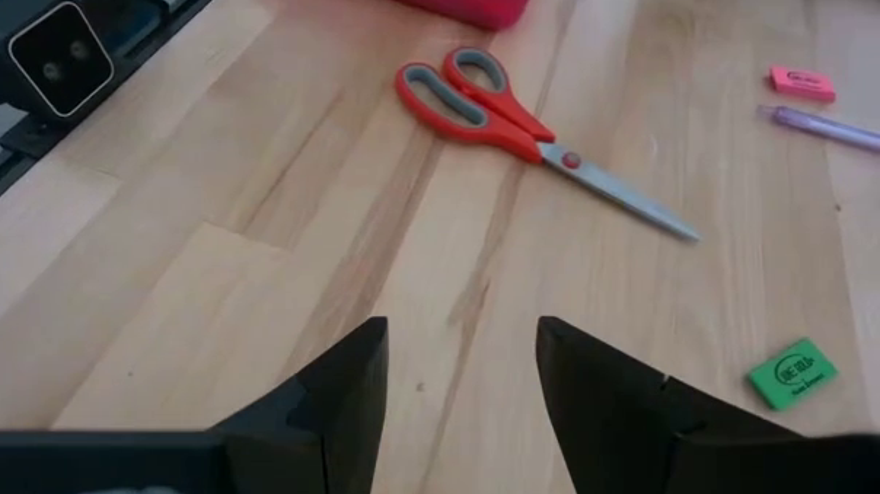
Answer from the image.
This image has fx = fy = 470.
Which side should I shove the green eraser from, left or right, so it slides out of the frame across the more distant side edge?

right

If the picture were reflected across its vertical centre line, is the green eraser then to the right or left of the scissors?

left

